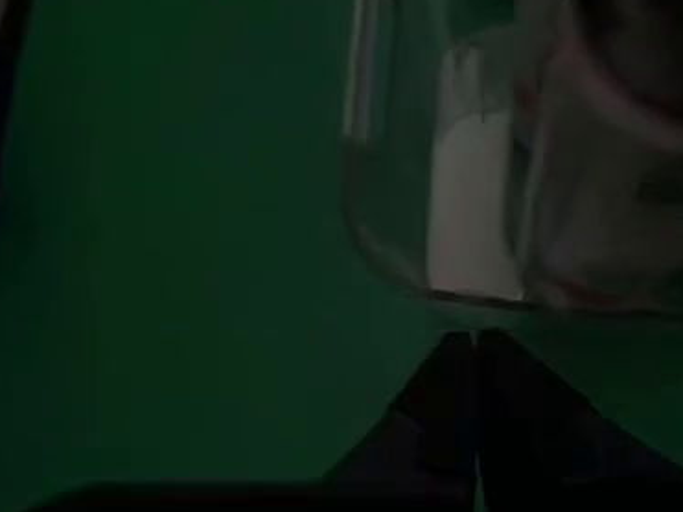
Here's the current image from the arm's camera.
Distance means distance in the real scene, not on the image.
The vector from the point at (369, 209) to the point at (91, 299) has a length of 14 cm.
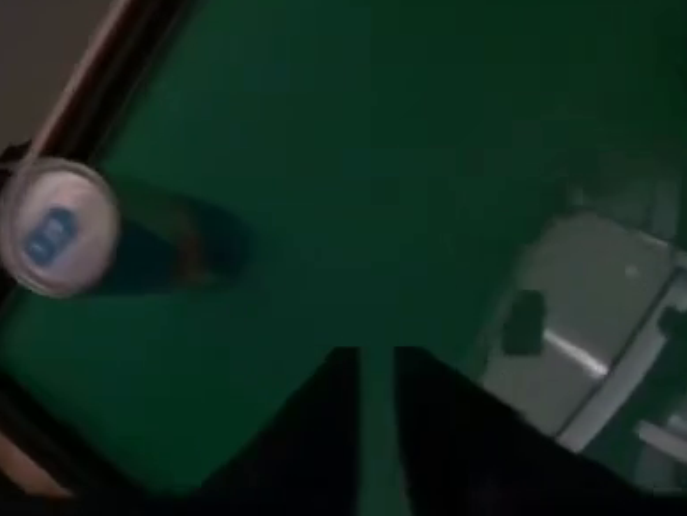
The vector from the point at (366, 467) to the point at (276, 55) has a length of 24 cm.
